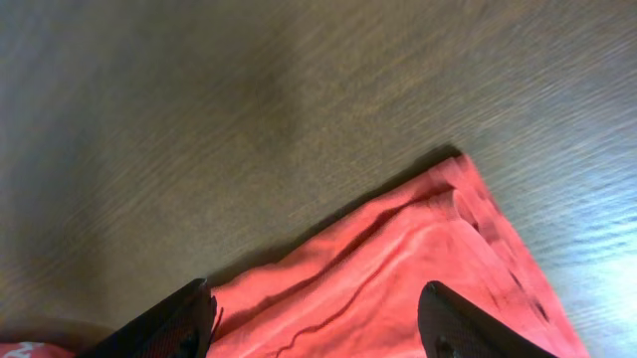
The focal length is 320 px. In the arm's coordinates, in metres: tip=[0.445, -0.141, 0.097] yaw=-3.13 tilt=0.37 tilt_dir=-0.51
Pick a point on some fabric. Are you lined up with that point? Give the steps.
Fabric: pixel (325, 303)
Going straight down, the gripper lands at: (372, 198)
Gap right in the picture ≈ -0.026 m
Gap up in the picture ≈ -0.074 m
Picture right, in the arm's axes = (cos(yaw), sin(yaw)) = (cos(-3.13), sin(-3.13)) = (-1.000, -0.012)
Picture up, in the arm's axes = (-sin(yaw), cos(yaw)) = (0.012, -1.000)
Move = gap right × picture right + gap up × picture up = -0.026 × (-1.000, -0.012) + (-0.074) × (0.012, -1.000) = (0.025, 0.074) m
Goal = tip + move = (0.445, -0.141) + (0.025, 0.074) = (0.470, -0.067) m
Distance to move = √(0.025² + 0.074²) = 0.078 m
Lined up (within 0.02 m)? 0.078 ≥ 0.02, so no
